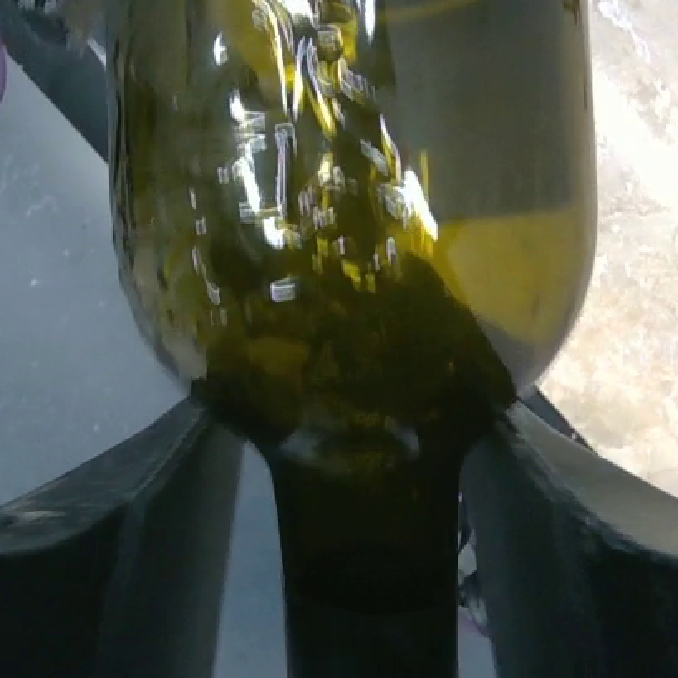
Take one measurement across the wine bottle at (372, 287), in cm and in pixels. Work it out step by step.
Physical span ≈ 7.2 cm
Edges: (128, 292), (588, 283)
Span in the image = √((588 - 128)² + (292 - 283)²) = 460 px
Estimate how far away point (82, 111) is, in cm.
47.6
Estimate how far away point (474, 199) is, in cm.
9.5
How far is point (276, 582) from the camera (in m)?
0.524
